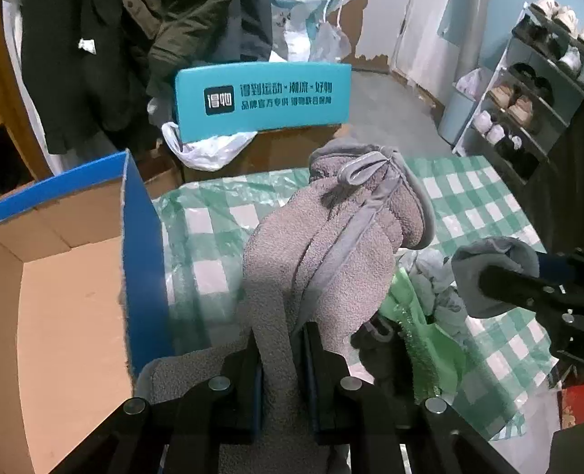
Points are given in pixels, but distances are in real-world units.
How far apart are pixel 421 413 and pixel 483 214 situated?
452mm

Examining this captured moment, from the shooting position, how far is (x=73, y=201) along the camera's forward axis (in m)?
0.207

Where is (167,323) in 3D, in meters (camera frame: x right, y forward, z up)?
(-0.110, 0.221, -0.076)

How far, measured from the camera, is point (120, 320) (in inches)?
9.10

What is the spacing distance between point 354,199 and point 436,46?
1.781m

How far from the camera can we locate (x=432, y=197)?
0.393m

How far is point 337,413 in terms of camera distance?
0.217ft

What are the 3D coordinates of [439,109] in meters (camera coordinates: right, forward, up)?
(0.901, 1.406, 0.788)

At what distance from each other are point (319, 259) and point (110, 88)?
1.697ft

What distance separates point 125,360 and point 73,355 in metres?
0.067

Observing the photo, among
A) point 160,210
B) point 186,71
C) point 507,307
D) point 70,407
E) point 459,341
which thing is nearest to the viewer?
point 507,307

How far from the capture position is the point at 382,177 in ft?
0.448

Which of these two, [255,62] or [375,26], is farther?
[375,26]

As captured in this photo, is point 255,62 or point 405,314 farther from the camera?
point 255,62

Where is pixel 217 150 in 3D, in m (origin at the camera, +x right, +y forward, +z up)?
(-0.131, 0.471, 0.156)

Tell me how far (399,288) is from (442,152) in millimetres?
1142

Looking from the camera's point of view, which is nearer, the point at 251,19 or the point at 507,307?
the point at 507,307

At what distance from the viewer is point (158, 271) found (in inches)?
9.39

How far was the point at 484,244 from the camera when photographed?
139 mm

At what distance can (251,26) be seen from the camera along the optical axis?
399mm

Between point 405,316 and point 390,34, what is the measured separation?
72.73 inches

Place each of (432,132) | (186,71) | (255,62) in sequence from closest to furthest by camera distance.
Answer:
1. (186,71)
2. (255,62)
3. (432,132)

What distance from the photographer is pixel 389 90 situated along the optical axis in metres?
1.450
